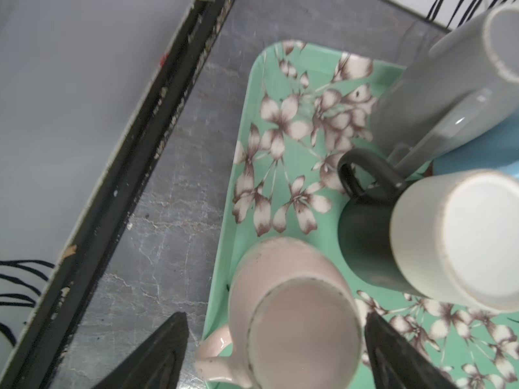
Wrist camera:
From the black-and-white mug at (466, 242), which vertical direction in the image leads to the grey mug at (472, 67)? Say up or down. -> up
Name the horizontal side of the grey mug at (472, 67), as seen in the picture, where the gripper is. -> left
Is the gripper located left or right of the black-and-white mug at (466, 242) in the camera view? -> left
